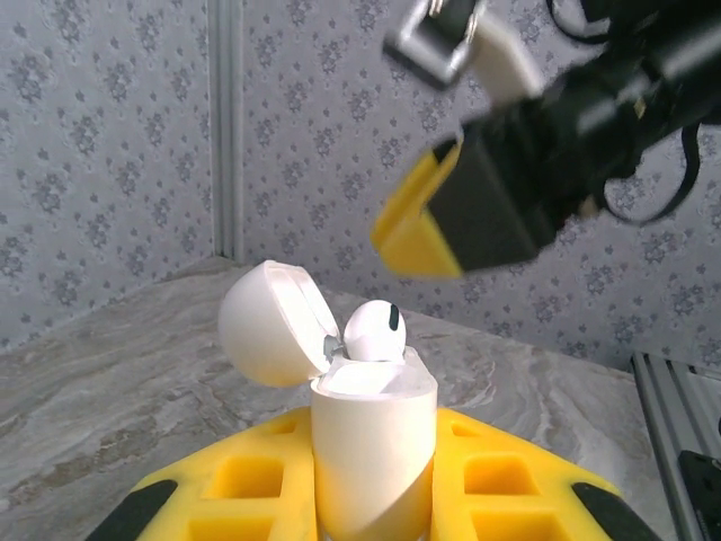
Estimate depth: the point at [365, 331]. [cm] Answer: Approx. 9.8 cm.
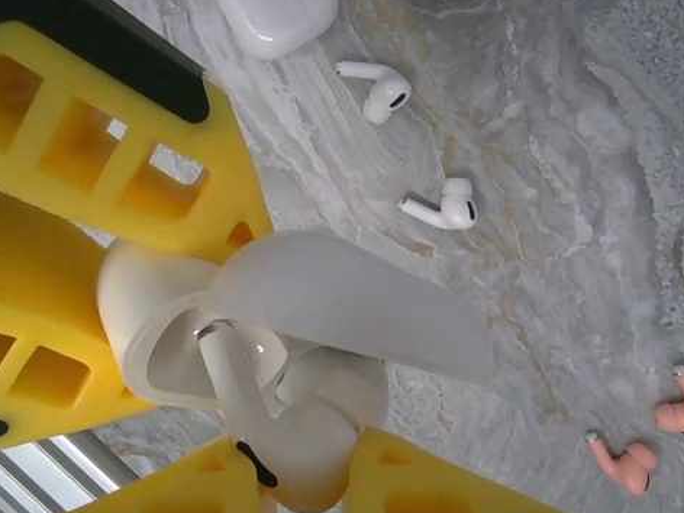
Estimate depth: the point at [573, 115]. [cm] Answer: Approx. 24.1 cm.
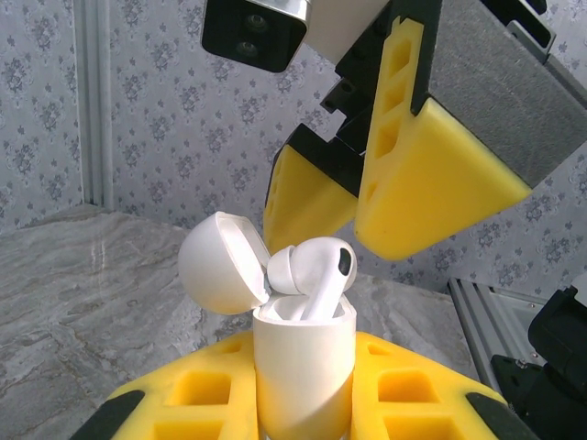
Estimate depth: the point at [526, 170]. [cm] Answer: Approx. 8.5 cm.
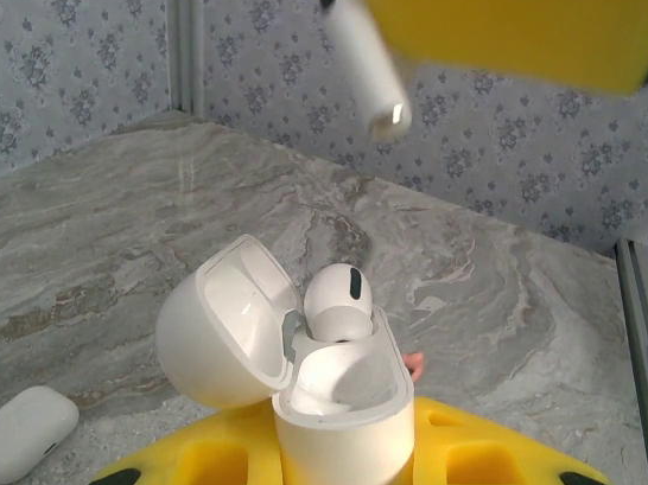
Estimate depth: the point at [74, 61]. [cm] Answer: Approx. 61.4 cm.
